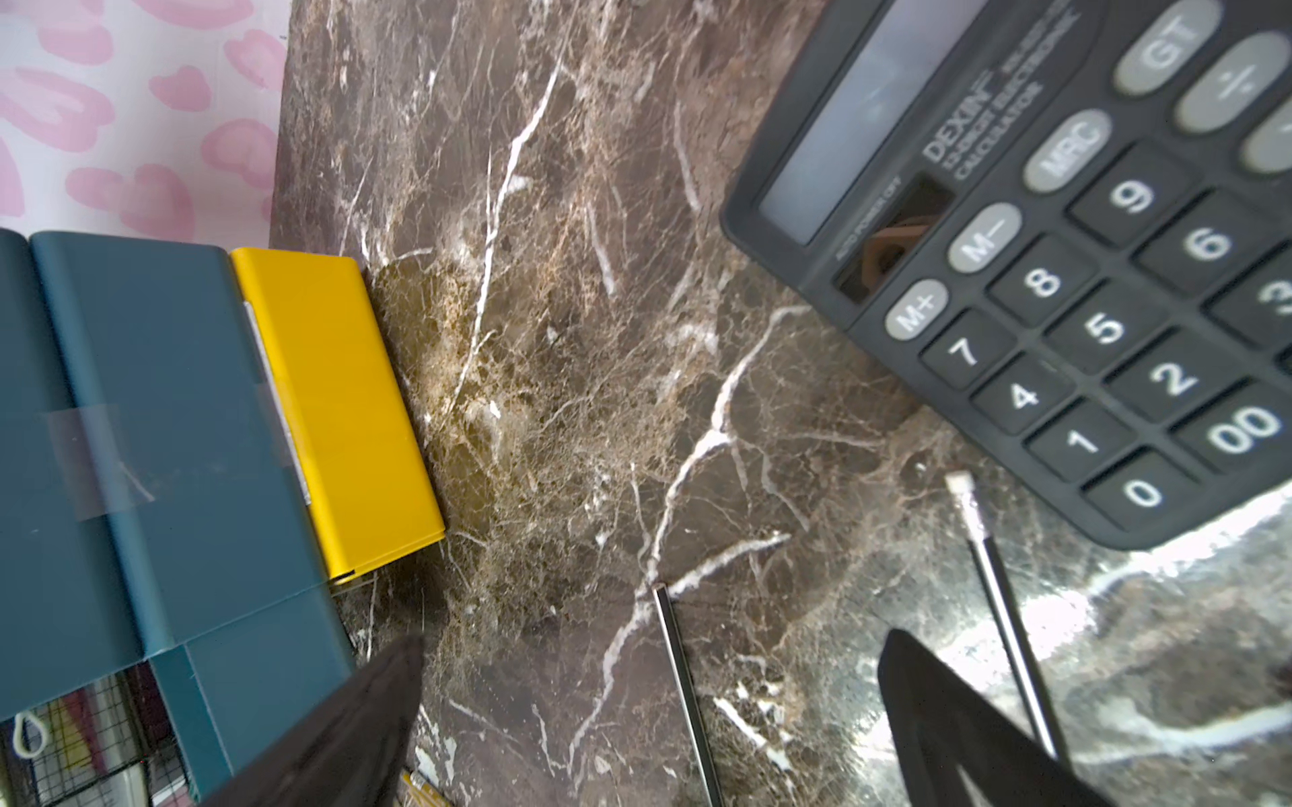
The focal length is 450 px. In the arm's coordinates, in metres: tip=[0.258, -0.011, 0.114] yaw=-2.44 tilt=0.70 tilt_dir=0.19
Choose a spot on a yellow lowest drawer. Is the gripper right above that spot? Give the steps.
Yellow lowest drawer: at (374, 508)
Going straight down, the gripper lands at: (800, 511)
Error right in the picture ≈ -0.240 m
Error up in the picture ≈ -0.036 m
Picture right, in the arm's axes = (cos(yaw), sin(yaw)) = (cos(-2.44), sin(-2.44)) = (-0.764, -0.645)
Picture up, in the arm's axes = (-sin(yaw), cos(yaw)) = (0.645, -0.764)
Move = error right × picture right + error up × picture up = -0.240 × (-0.764, -0.645) + (-0.036) × (0.645, -0.764) = (0.160, 0.182) m
Target = tip + move = (0.258, -0.011) + (0.160, 0.182) = (0.418, 0.171) m
Length of the move = √(0.160² + 0.182²) = 0.242 m
Lined up (within 0.02 m)? 0.242 ≥ 0.02, so no
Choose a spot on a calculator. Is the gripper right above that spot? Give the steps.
Calculator: at (1011, 189)
Going straight down, the gripper lands at: (800, 511)
Error right in the picture ≈ 0.054 m
Error up in the picture ≈ 0.098 m
Picture right, in the arm's axes = (cos(yaw), sin(yaw)) = (cos(-2.44), sin(-2.44)) = (-0.764, -0.645)
Picture up, in the arm's axes = (-sin(yaw), cos(yaw)) = (0.645, -0.764)
Move = error right × picture right + error up × picture up = 0.054 × (-0.764, -0.645) + 0.098 × (0.645, -0.764) = (0.022, -0.110) m
Target = tip + move = (0.258, -0.011) + (0.022, -0.110) = (0.280, -0.121) m
Length of the move = √(0.022² + (-0.110)²) = 0.112 m
Lined up (within 0.02 m)? 0.112 ≥ 0.02, so no
